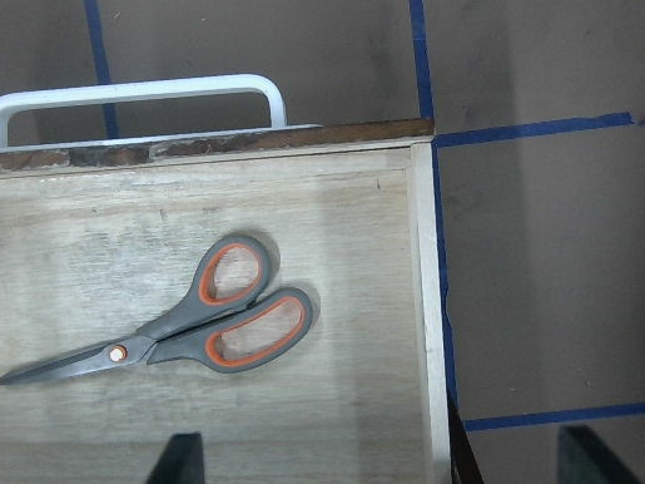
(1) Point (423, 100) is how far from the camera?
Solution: Roughly 43 cm
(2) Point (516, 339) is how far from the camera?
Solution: Roughly 46 cm
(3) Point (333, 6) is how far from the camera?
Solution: Roughly 42 cm
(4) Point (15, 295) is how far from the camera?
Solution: Roughly 35 cm
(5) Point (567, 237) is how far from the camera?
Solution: Roughly 44 cm
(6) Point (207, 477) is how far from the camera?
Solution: Roughly 35 cm
